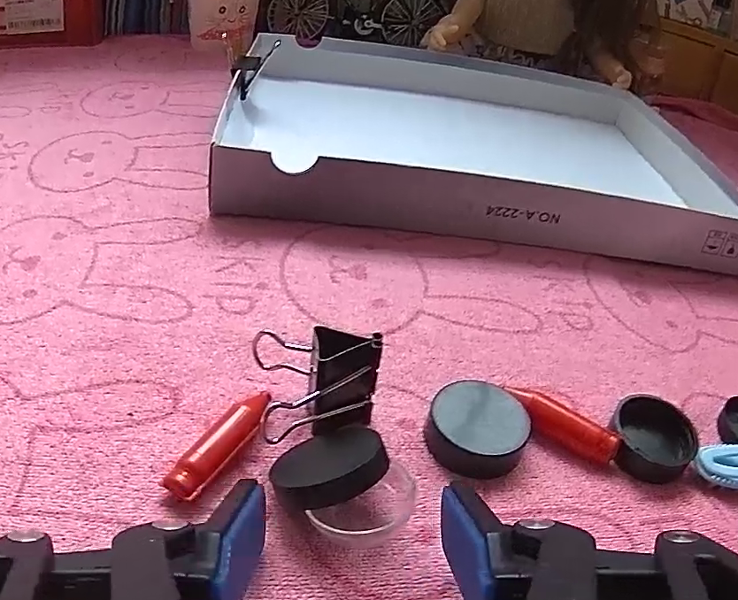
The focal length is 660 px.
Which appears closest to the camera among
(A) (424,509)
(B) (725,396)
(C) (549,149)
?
(A) (424,509)

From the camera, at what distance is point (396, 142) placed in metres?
0.403

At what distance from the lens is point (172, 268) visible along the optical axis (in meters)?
0.264

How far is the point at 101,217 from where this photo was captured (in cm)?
29.0

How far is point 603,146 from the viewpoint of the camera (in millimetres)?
463

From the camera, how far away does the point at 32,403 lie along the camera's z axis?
0.193 m

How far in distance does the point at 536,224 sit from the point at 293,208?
0.380 feet

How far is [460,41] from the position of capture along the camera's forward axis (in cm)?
54.7

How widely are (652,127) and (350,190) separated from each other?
28.7 centimetres

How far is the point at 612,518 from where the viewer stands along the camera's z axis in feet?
0.628

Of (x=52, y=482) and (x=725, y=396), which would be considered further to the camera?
(x=725, y=396)

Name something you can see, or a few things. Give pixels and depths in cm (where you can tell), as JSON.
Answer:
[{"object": "black binder clip", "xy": [341, 376], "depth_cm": 19.3}, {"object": "pink rabbit-print cloth", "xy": [9, 310], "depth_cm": 22.8}, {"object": "small clear dish", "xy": [372, 506]}, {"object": "black round lid", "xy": [329, 466], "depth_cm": 17.1}, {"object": "open black cap", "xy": [657, 438], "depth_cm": 21.3}, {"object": "black disc", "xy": [478, 429], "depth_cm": 20.1}]

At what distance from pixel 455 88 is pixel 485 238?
22.3 centimetres

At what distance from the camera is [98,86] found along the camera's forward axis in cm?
44.1

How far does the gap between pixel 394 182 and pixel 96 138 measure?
18.8cm

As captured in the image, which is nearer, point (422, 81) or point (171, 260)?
point (171, 260)

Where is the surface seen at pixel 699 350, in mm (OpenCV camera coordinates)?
(152, 22, 276)

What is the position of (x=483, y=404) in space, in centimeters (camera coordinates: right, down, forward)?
(3.7, 3.4, 21.0)
